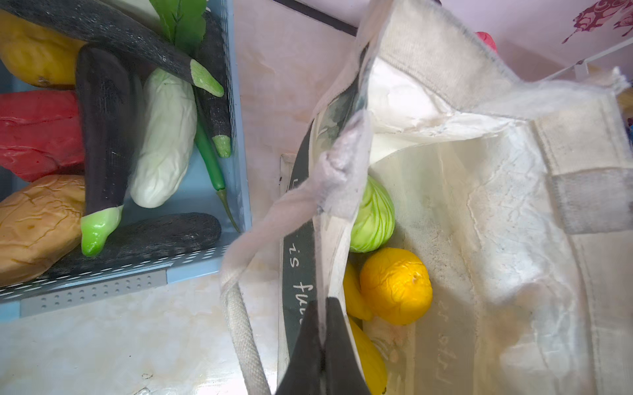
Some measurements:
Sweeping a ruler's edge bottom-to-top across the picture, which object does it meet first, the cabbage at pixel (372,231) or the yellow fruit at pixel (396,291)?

The yellow fruit.

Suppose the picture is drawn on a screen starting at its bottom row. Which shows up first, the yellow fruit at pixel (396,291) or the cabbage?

The yellow fruit.

